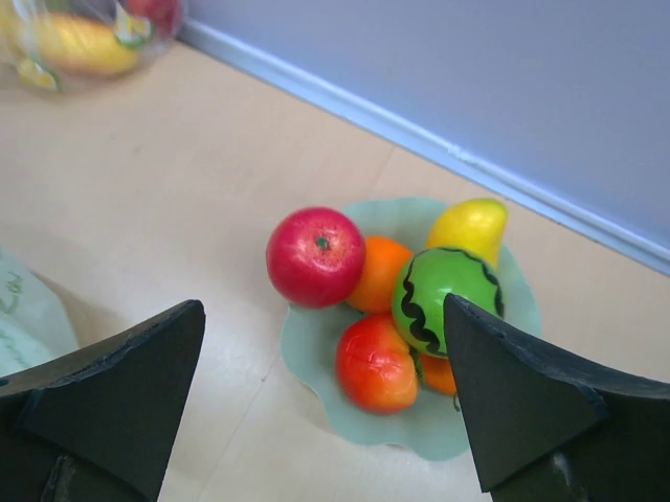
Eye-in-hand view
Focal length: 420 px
How far does the spot at pixel (179, 441) lie from the point of view of this shot?
Answer: It's roughly 0.355 meters from the lens.
Could you estimate how far the spot at pixel (590, 35) is from the camera?
Answer: It's roughly 0.333 meters from the lens.
how far away is the spot at pixel (162, 41) from the camera in this shot
Answer: Looks like 0.518 meters.
Which is nearer to the camera, would you say: the spot at pixel (131, 358) or the spot at pixel (302, 141)?
Answer: The spot at pixel (131, 358) is closer.
Distance from camera: which is greater, the spot at pixel (105, 35) or the spot at pixel (147, 326)?
Answer: The spot at pixel (105, 35) is farther.
